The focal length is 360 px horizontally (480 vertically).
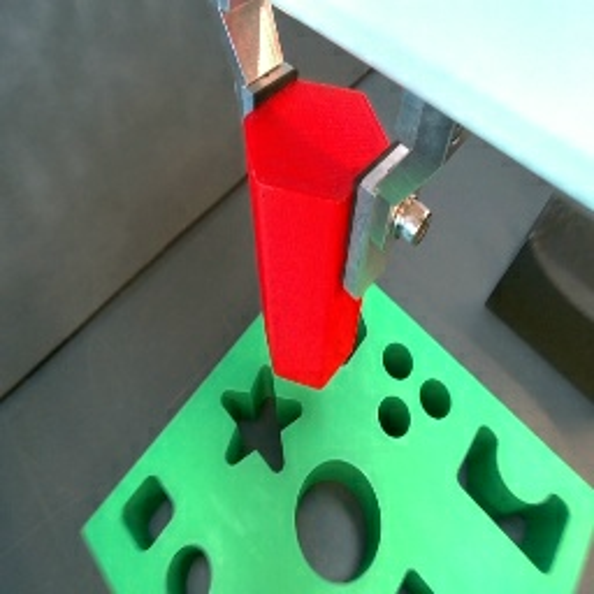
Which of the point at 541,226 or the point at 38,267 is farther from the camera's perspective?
the point at 541,226

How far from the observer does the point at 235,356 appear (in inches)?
10.48

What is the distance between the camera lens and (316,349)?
160mm

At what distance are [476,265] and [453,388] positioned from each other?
0.14 m

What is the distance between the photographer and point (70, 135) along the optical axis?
30.4 cm

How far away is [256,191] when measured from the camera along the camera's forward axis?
0.12 meters

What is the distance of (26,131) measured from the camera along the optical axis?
0.29 meters

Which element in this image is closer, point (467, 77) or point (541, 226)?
point (467, 77)

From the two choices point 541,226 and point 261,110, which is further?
point 541,226

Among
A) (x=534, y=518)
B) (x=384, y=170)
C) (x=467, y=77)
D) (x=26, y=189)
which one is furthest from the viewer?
(x=26, y=189)

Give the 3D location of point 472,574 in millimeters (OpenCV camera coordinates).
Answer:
(107, 121, 210)

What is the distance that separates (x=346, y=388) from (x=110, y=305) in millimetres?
231

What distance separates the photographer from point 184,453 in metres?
0.24

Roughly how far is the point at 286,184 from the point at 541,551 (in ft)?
0.81

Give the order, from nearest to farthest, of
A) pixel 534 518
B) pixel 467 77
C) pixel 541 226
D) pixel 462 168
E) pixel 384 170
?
1. pixel 467 77
2. pixel 384 170
3. pixel 534 518
4. pixel 541 226
5. pixel 462 168

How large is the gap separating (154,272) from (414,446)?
26.2 cm

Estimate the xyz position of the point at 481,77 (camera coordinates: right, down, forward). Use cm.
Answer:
(3.6, -3.1, 6.7)

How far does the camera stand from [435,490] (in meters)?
0.23

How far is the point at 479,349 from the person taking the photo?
322 mm

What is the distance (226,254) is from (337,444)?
189 mm

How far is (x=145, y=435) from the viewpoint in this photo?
293 mm

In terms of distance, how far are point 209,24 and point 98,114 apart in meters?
0.13

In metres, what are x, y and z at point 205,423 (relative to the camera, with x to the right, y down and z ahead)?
(-0.057, 0.063, 0.246)
